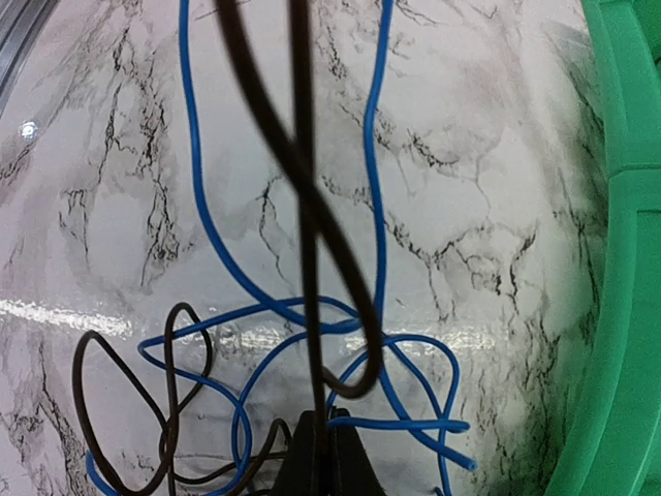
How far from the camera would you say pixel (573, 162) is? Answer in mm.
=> 126 mm
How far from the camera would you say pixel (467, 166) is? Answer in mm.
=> 123 mm
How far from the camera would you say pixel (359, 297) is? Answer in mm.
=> 111 mm
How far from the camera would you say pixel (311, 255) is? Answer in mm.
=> 113 mm
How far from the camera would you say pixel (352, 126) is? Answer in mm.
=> 125 mm
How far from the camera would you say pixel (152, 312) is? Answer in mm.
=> 108 mm
